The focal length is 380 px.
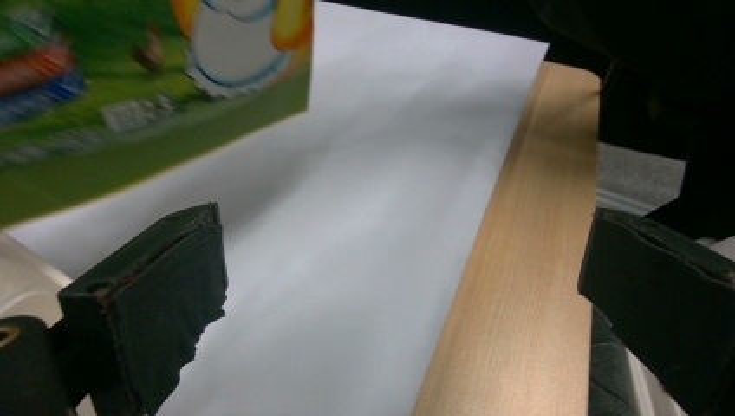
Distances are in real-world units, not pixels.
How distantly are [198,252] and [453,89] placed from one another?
1.130 feet

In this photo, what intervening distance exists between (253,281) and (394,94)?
0.773 ft

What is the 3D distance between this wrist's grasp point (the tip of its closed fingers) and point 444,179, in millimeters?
162

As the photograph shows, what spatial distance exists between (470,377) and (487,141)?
0.634ft

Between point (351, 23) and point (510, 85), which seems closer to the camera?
point (510, 85)

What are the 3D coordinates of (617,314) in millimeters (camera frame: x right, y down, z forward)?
(54, 23, 80)

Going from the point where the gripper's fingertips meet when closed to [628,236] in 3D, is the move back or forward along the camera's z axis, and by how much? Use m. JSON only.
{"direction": "back", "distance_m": 0.036}

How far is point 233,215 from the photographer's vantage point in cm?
22.6

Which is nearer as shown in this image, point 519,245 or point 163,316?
point 163,316

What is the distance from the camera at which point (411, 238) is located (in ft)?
0.727

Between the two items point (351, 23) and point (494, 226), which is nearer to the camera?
point (494, 226)

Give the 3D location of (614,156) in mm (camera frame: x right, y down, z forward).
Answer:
(839, -171, 1257)

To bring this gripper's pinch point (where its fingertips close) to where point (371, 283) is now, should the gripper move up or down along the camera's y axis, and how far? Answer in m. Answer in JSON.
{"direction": "down", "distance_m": 0.033}

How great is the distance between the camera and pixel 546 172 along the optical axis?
311mm

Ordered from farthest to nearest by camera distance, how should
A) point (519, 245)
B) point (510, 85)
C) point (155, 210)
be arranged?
point (510, 85) → point (519, 245) → point (155, 210)

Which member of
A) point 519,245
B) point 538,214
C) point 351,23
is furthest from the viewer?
point 351,23

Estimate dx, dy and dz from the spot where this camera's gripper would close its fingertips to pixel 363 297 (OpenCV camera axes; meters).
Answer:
(-0.012, 0.039, 0.077)

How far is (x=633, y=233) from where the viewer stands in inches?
2.96

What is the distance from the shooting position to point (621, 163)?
1263mm

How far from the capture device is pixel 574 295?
0.219 metres

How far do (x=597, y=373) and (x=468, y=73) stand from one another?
31.0 centimetres

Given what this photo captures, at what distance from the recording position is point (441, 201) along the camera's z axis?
0.248 metres

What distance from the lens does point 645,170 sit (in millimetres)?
1261

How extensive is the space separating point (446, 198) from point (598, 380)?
5.17 inches

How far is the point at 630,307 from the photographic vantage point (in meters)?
0.077

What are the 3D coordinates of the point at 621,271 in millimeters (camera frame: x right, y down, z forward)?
(54, 13, 78)

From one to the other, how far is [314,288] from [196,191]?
11.0 cm
